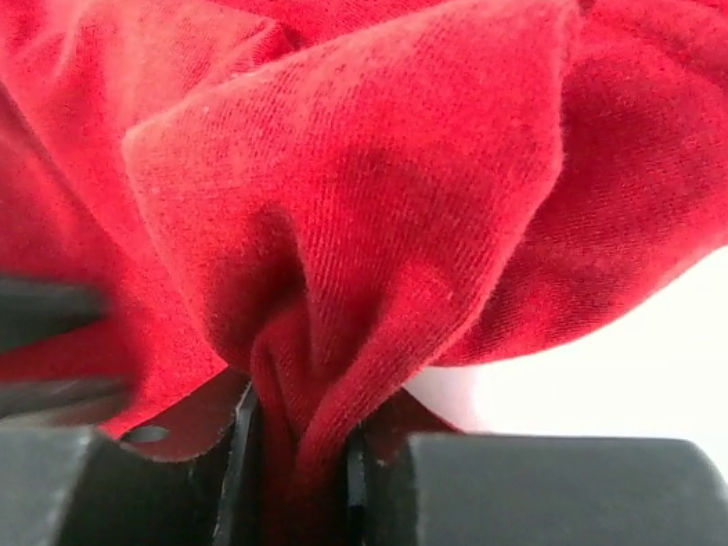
Which is further into the scene, pixel column 125, row 277 or pixel column 630, row 377?
[a] pixel column 630, row 377
[b] pixel column 125, row 277
=> b
need distance pixel column 335, row 78 to pixel column 68, row 79
[a] 4.6 cm
[b] 9.6 cm
[c] 2.2 cm
[d] 19.9 cm
=> b
What's the depth of pixel column 335, row 78 in this frame?
[a] 13.2 cm
[b] 8.7 cm
=> b
